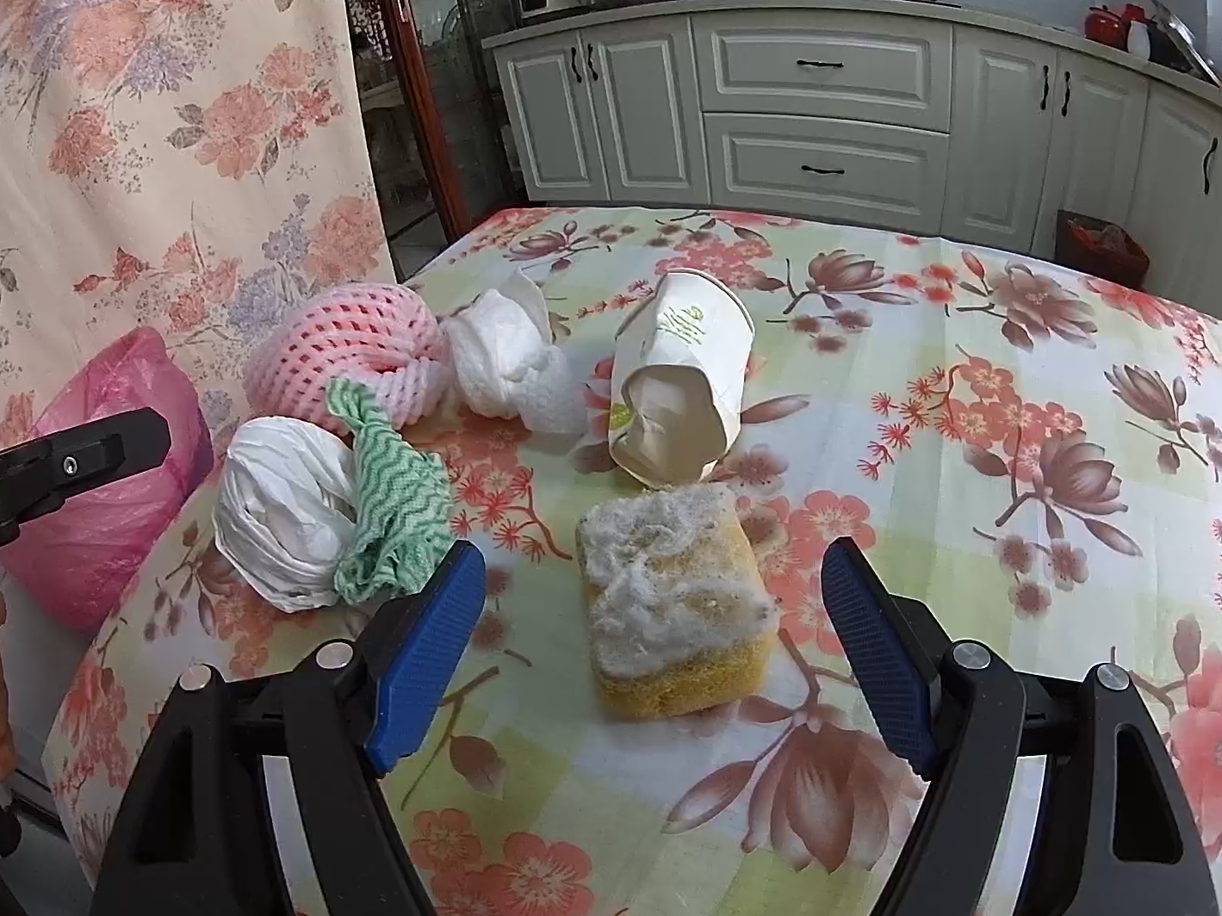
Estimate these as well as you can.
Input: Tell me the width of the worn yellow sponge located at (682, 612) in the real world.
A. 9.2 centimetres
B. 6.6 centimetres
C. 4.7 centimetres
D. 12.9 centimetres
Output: C. 4.7 centimetres
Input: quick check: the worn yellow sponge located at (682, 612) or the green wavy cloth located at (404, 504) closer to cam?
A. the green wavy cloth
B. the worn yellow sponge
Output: B. the worn yellow sponge
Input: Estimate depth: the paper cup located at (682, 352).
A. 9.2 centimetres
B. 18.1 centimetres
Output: B. 18.1 centimetres
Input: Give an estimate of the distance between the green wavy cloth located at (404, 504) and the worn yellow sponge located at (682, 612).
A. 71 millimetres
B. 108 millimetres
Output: B. 108 millimetres
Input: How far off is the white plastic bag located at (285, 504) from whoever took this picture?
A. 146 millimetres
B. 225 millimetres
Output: A. 146 millimetres
